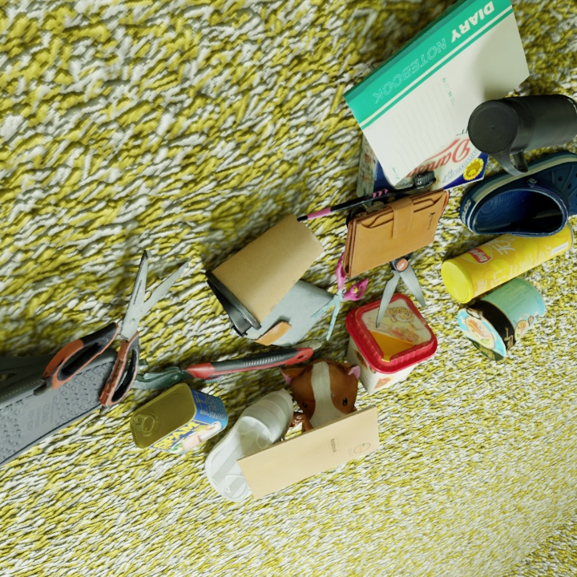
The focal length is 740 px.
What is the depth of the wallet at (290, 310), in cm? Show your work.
Edges: (253, 340), (311, 284)
Real size parallel to the image plane ~ 10.7 cm
Size in the image = sqrt((311 - 253)**2 + (340 - 284)**2) = 81 px
Depth = focal length * real size / size in the image = 740 * 10.7 / 81 = 97.8 cm
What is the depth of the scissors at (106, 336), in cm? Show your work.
Edges: (35, 393), (186, 261)
Real size parallel to the image plane ~ 22.4 cm
Size in the image = sqrt((186 - 35)**2 + (393 - 261)**2) = 201 px
Depth = focal length * real size / size in the image = 740 * 22.4 / 201 = 82.5 cm
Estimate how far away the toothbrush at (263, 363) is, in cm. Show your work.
Edges: (188, 370), (318, 348)
Real size parallel to the image plane ~ 18.8 cm
Size in the image = sqrt((318 - 188)**2 + (370 - 348)**2) = 132 px
Depth = focal length * real size / size in the image = 740 * 18.8 / 132 = 105.4 cm
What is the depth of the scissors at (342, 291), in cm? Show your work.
Edges: (342, 252), (326, 341)
Real size parallel to the image plane ~ 12.4 cm
Size in the image = sqrt((342 - 326)**2 + (341 - 252)**2) = 90 px
Depth = focal length * real size / size in the image = 740 * 12.4 / 90 = 102.0 cm
